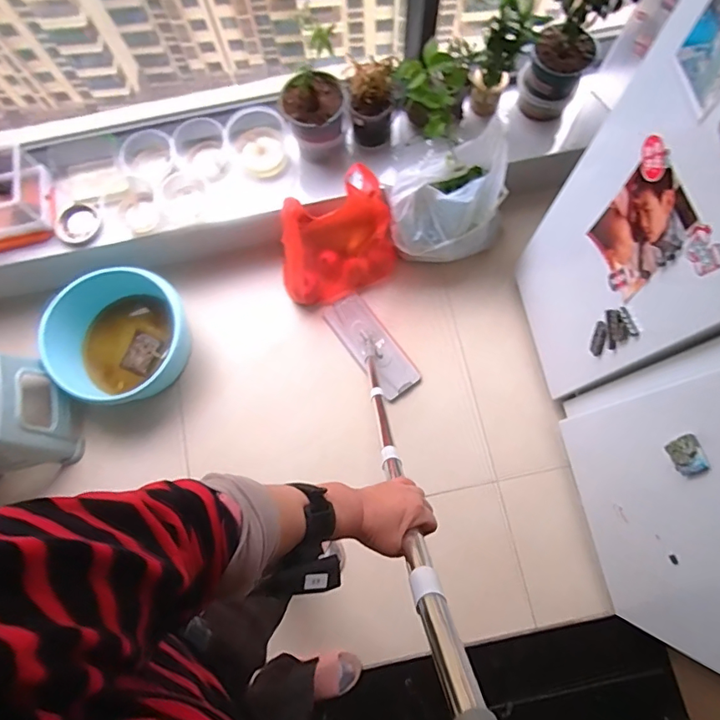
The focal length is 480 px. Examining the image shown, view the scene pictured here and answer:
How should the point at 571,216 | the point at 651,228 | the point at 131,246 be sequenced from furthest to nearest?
the point at 131,246
the point at 571,216
the point at 651,228

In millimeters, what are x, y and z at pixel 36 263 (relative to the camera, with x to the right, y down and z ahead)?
(-944, -281, 1414)

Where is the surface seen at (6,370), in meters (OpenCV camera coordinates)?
(-0.873, 0.026, 1.196)

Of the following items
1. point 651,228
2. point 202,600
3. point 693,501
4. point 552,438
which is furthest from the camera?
point 552,438

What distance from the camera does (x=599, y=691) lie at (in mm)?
1157

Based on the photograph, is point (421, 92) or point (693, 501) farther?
point (421, 92)

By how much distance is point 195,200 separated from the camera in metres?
1.452

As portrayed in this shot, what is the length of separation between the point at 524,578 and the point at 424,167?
107.0cm

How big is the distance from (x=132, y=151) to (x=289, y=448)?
97.4 cm

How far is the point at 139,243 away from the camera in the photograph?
1.447 m

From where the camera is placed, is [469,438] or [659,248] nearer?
[659,248]

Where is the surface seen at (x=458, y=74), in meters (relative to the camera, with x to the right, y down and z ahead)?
(0.254, -0.738, 1.253)

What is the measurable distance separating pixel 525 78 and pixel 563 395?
2.856 ft

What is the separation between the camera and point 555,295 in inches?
49.10

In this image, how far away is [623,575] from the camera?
3.926 ft

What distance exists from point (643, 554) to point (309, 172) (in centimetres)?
133.8

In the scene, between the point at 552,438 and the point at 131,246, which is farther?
the point at 131,246

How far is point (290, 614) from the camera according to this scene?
1.458m

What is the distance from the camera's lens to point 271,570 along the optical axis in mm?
425

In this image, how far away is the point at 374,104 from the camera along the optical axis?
1.290 m

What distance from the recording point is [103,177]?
139.9cm

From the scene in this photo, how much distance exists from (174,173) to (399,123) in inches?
26.23

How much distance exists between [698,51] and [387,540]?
2.277 ft
